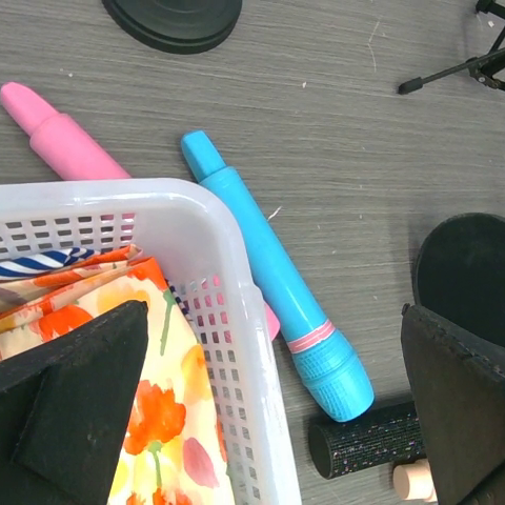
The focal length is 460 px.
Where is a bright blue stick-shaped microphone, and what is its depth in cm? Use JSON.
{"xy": [325, 358], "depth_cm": 31.6}
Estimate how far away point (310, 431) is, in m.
0.338
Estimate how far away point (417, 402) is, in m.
0.130
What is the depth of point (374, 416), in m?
0.339
